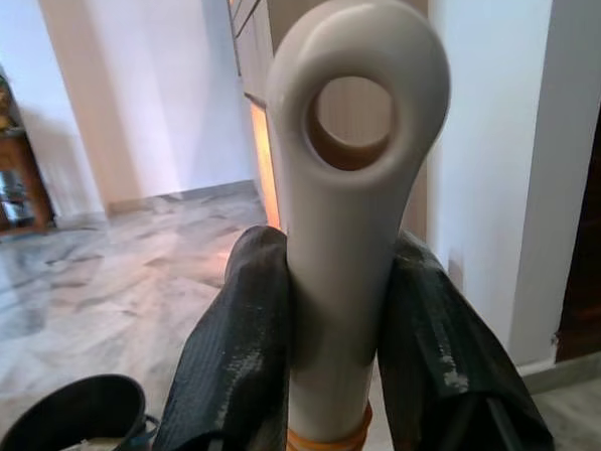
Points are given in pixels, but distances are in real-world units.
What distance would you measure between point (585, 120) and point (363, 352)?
941 mm

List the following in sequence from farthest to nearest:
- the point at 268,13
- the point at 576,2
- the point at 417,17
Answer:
1. the point at 268,13
2. the point at 576,2
3. the point at 417,17

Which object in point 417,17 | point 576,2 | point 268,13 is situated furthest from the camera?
point 268,13

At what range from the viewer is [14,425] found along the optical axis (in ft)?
2.746

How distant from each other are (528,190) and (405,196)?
2.960 feet

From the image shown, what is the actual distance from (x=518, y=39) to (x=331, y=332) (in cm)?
96.7

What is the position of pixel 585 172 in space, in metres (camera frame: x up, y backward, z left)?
(0.109, -0.846, -0.588)

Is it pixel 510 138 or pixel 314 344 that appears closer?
pixel 314 344

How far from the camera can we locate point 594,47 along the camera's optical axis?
0.777 m

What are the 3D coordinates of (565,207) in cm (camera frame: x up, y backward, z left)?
(3.7, -86.9, -56.1)

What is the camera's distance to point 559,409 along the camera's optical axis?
1036 millimetres

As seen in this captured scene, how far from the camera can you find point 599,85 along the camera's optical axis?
2.623ft

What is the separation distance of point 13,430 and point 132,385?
22.7 centimetres

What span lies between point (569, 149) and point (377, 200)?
0.936 metres

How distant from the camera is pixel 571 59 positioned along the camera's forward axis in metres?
0.777

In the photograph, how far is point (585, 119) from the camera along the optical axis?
32.02 inches

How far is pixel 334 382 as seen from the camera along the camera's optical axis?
88 millimetres

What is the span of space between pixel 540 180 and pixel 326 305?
911 mm

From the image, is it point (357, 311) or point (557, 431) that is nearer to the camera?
point (357, 311)

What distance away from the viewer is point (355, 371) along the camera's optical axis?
91 mm

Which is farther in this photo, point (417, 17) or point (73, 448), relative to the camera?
point (73, 448)

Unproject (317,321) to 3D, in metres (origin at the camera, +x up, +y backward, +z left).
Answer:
(-0.018, -0.076, -0.003)

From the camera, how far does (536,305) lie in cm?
96.1
